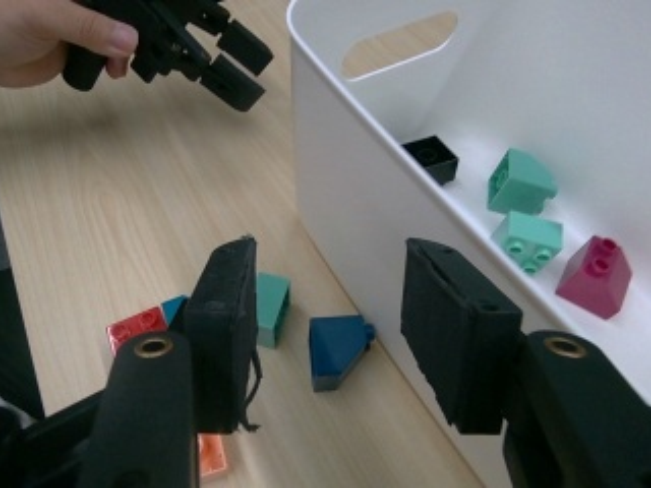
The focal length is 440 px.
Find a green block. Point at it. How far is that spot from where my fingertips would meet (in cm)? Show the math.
Where the fingertips would meet: at (327, 269), depth ≈ 11.2 cm
Green block: at (527, 236), depth ≈ 25.8 cm
Ahead = object depth - fingertip depth = 25.8 - 11.2 = 14.6 cm
Right of the fingertips ≈ 12.9 cm
Down from the fingertips ≈ -1.1 cm
Distance = √(ahead² + right² + down²) = √(14.6² + 12.9² + (-1.1)²) = 19.5 cm
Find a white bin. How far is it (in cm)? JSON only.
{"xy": [578, 82], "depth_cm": 26.1}
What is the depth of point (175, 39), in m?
0.271
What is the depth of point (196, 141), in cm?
35.7
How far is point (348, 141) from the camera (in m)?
0.173
